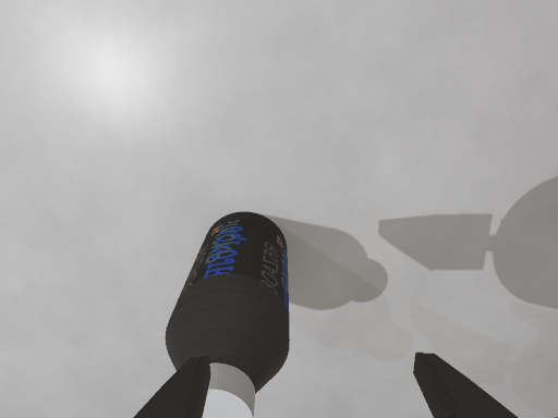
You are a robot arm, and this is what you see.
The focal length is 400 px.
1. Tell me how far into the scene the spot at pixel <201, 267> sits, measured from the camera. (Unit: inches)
8.2
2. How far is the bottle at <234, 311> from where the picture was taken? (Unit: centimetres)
17.2
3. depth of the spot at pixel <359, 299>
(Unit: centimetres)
29.4
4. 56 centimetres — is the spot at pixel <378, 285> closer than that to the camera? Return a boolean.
true
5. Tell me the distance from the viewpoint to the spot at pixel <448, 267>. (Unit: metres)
0.285
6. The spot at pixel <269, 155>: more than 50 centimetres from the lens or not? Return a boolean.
false
